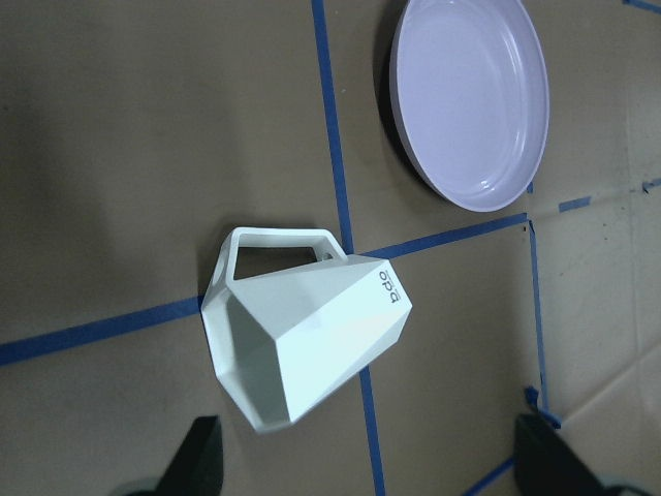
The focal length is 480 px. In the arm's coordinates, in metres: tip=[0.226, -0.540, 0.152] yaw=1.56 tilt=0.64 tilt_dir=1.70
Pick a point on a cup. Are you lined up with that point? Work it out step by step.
Cup: pixel (309, 336)
Going straight down, the gripper lands at: (217, 350)
Offset right in the image ≈ 0.028 m
Offset up in the image ≈ 0.012 m
Image right, in the arm's axes = (cos(yaw), sin(yaw)) = (cos(1.56), sin(1.56)) = (0.011, 1.000)
Image up, in the arm's axes = (-sin(yaw), cos(yaw)) = (-1.000, 0.011)
Move = offset right · image right + offset up · image up = 0.028 · (0.011, 1.000) + 0.012 · (-1.000, 0.011) = (-0.012, 0.028) m
Goal = tip + move = (0.226, -0.540) + (-0.012, 0.028) = (0.214, -0.512) m
Length of the move = √((-0.012)² + 0.028²) = 0.030 m
Lined up (within 0.02 m)? 0.030 ≥ 0.02, so no
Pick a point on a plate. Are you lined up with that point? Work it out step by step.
Plate: pixel (476, 97)
Going straight down, the gripper lands at: (217, 350)
Offset right in the image ≈ 0.248 m
Offset up in the image ≈ 0.180 m
Image right, in the arm's axes = (cos(yaw), sin(yaw)) = (cos(1.56), sin(1.56)) = (0.011, 1.000)
Image up, in the arm's axes = (-sin(yaw), cos(yaw)) = (-1.000, 0.011)
Move = offset right · image right + offset up · image up = 0.248 · (0.011, 1.000) + 0.180 · (-1.000, 0.011) = (-0.177, 0.250) m
Goal = tip + move = (0.226, -0.540) + (-0.177, 0.250) = (0.049, -0.290) m
Length of the move = √((-0.177)² + 0.250²) = 0.306 m
Lined up (within 0.02 m)? 0.306 ≥ 0.02, so no
